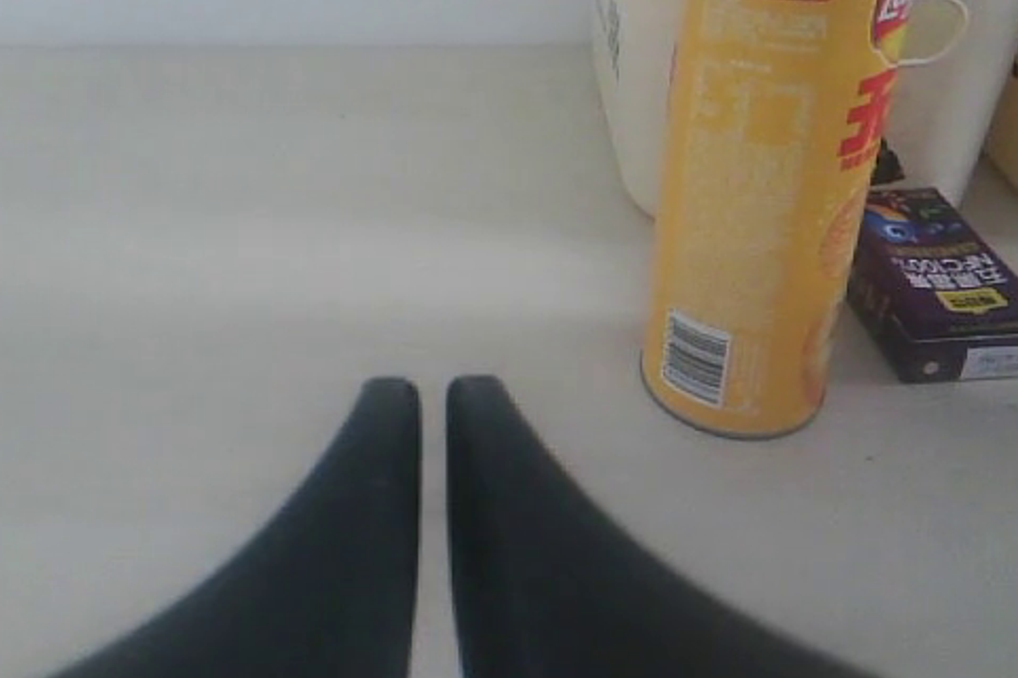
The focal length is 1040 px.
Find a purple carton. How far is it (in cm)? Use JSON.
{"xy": [936, 298], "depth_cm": 37.7}
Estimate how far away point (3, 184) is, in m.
0.537
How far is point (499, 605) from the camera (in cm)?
7.0
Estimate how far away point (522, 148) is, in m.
0.555
